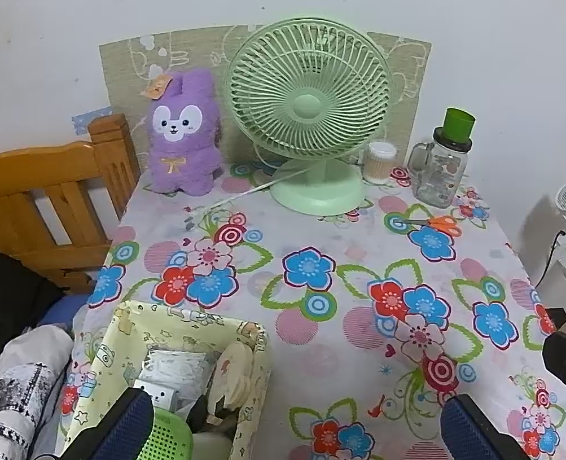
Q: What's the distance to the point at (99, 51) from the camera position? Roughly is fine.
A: around 52 cm
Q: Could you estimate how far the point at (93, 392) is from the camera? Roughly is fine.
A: around 26 cm
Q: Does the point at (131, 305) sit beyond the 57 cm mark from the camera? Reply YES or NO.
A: NO
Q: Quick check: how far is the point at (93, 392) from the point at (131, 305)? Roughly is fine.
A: around 10 cm
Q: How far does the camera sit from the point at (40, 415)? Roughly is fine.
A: around 43 cm
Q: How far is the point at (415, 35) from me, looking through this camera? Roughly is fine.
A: around 53 cm
